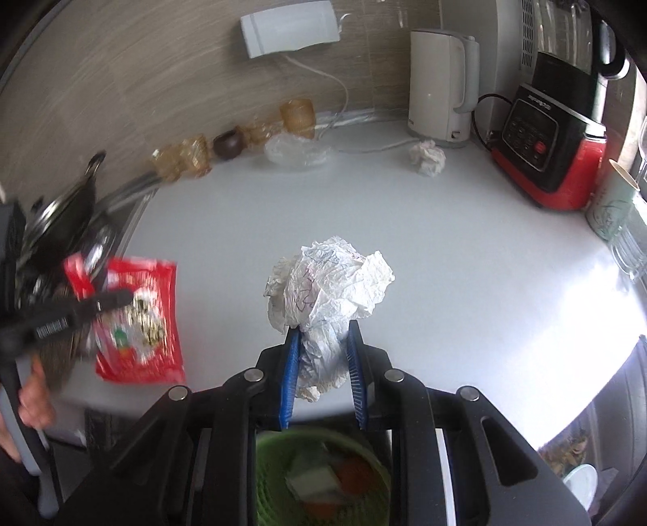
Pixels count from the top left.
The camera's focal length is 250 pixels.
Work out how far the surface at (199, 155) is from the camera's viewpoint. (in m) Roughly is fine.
0.46 metres

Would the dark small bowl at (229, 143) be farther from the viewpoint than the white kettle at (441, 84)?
yes

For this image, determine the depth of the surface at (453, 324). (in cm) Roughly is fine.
22 centimetres

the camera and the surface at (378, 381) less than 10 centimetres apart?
yes

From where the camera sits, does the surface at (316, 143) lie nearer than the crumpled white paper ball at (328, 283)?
no

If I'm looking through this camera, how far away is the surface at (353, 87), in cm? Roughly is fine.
48 centimetres

